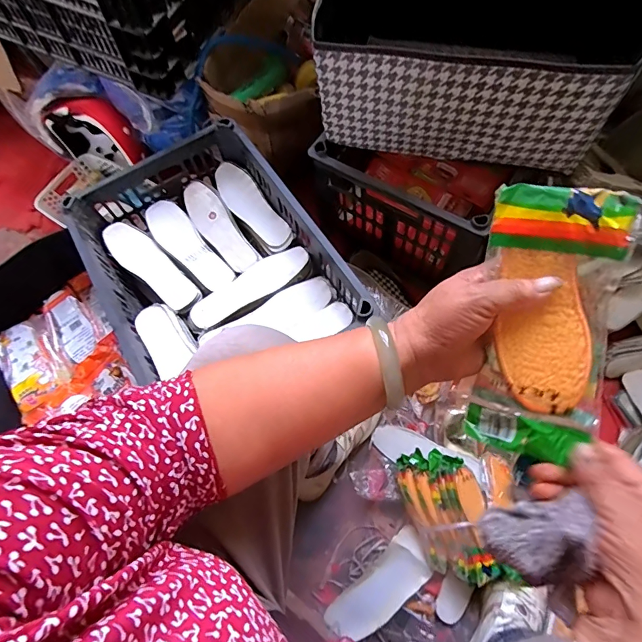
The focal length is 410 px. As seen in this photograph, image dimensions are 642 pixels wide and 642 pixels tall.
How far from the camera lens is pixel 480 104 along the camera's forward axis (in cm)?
57.3

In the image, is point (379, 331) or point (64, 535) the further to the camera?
point (379, 331)

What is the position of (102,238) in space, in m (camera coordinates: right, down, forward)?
(-0.412, -0.155, 0.776)

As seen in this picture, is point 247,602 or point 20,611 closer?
point 20,611

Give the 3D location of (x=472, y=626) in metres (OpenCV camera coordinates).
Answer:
(0.249, 0.500, 0.676)

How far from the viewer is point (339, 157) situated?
0.82 metres

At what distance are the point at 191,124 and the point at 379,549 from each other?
0.93 metres

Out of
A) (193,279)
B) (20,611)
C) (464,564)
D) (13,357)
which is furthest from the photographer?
(13,357)

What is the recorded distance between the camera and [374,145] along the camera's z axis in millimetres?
702

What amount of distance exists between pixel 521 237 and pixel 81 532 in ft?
1.07

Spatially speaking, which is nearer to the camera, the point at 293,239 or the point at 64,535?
the point at 64,535

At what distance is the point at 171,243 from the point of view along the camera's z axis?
0.77 m

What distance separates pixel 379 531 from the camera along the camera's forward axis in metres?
0.73

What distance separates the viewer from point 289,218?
74.7 cm

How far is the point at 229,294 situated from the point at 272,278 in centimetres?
7.9

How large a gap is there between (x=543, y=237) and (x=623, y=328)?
67.5cm

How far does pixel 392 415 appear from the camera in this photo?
799mm

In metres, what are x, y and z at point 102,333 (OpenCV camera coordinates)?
(-0.466, 0.026, 0.878)

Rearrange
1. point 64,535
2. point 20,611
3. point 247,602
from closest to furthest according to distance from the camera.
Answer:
1. point 20,611
2. point 64,535
3. point 247,602

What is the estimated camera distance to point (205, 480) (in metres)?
0.29

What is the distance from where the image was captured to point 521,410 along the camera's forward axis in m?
0.31

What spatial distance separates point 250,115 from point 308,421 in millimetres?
724

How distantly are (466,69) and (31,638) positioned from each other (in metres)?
0.66
